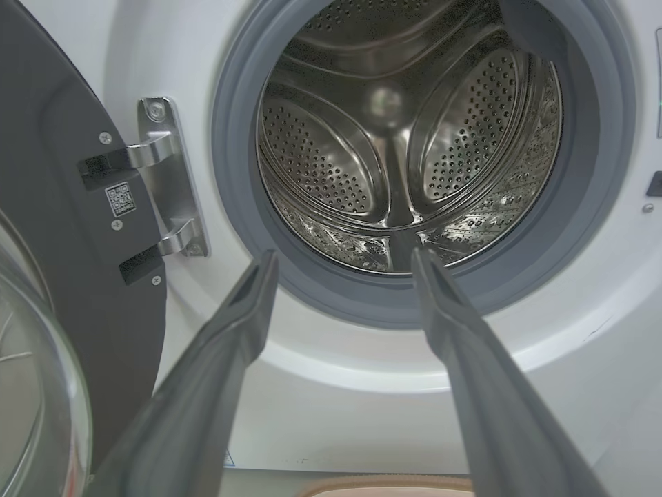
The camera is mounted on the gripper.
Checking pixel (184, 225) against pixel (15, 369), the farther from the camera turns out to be pixel (184, 225).
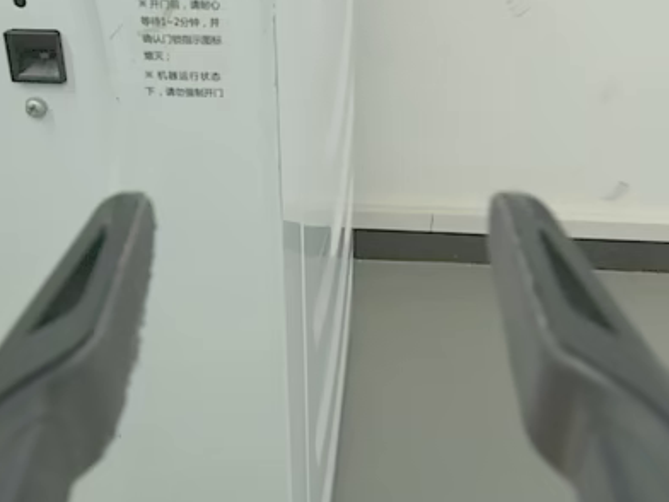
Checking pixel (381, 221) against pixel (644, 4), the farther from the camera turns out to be pixel (381, 221).
